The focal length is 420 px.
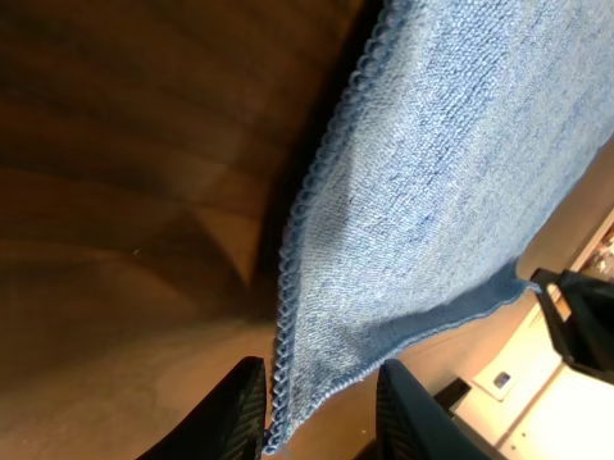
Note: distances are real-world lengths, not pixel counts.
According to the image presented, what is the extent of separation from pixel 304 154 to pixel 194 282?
0.115 feet

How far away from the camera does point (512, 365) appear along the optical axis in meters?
3.254

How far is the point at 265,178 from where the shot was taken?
8.5cm

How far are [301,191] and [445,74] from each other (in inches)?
1.98

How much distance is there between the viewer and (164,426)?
0.358ft

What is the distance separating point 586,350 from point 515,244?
0.424 feet

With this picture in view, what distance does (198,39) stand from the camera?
59 millimetres

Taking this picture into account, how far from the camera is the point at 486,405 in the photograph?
3252 mm

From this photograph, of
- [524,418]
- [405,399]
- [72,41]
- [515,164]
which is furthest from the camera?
[524,418]

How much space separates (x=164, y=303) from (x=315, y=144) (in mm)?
45

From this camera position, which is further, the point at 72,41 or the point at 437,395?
the point at 437,395

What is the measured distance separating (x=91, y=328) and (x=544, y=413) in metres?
3.740

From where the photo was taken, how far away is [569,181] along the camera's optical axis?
29.5 cm

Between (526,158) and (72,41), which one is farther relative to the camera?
(526,158)

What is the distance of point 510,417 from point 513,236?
3534mm

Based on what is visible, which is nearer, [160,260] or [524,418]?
[160,260]

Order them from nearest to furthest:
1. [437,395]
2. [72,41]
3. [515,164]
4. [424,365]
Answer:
[72,41] → [515,164] → [424,365] → [437,395]

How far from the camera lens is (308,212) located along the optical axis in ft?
0.292

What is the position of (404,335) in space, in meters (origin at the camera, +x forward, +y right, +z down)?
(0.180, 0.042, 0.046)

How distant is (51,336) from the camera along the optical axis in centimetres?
6.9

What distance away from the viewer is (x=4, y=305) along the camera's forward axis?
61 millimetres

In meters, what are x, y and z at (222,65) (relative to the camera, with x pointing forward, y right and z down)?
(0.064, -0.013, -0.025)

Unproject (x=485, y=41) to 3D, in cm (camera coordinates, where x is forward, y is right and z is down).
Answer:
(10.8, 4.7, -5.0)
